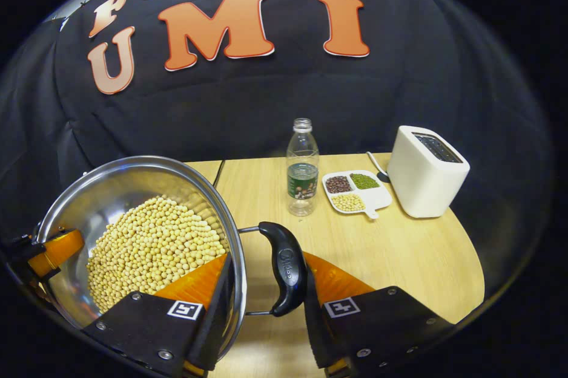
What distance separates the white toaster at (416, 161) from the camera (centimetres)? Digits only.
29.9
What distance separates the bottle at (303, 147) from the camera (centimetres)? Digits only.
32.2
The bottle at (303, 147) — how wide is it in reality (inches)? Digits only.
2.2
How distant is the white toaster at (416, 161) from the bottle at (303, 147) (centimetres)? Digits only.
25.0
